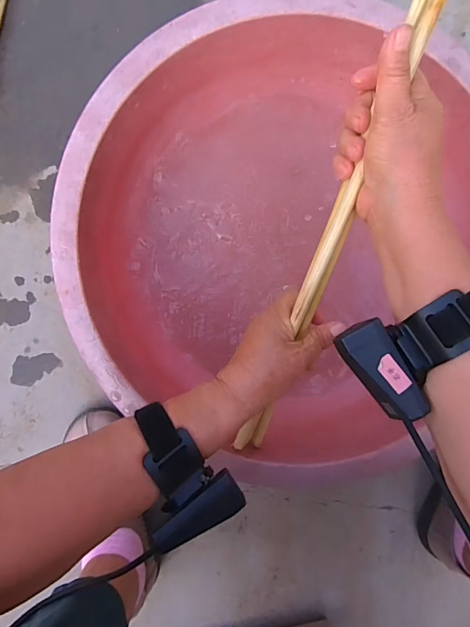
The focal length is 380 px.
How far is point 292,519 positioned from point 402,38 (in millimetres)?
561

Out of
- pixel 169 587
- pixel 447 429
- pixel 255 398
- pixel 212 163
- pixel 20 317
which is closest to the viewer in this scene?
pixel 447 429

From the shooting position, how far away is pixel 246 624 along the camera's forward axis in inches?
22.91

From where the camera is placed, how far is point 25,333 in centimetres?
51.9

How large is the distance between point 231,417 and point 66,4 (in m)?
0.521

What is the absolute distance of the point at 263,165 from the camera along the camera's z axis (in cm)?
46.1

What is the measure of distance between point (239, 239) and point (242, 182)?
70 mm

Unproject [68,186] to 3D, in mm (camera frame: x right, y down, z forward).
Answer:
(-159, -123, 362)

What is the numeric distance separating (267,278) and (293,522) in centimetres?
33.7

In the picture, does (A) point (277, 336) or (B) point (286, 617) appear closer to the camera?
(A) point (277, 336)

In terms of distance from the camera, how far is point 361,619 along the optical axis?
58.5 centimetres

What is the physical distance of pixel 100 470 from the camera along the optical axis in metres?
0.261

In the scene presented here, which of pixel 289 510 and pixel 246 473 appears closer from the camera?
pixel 246 473

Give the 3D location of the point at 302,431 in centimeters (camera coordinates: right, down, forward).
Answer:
(7.6, 12.9, 44.4)

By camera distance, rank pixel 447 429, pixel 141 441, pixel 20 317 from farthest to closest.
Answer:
pixel 20 317 → pixel 141 441 → pixel 447 429

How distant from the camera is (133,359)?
1.380 feet

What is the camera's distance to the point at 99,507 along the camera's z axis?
25.6 centimetres

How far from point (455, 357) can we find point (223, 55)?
35.8 cm

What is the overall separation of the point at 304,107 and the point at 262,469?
41.5 centimetres

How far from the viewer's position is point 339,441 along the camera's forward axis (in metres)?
0.432

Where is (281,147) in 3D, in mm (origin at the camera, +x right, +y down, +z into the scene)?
(58, -208, 457)

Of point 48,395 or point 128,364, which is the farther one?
point 48,395

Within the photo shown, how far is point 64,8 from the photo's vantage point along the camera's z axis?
44.3cm
